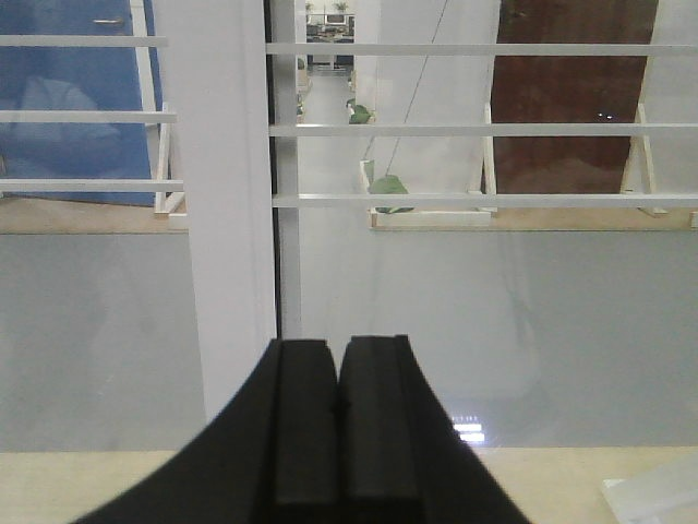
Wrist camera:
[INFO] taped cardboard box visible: False.
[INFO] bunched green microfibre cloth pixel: Can't see any bunched green microfibre cloth.
[INFO] proximity winner the dark red-brown panel @ (567, 88) vs point (166, 498): point (166, 498)
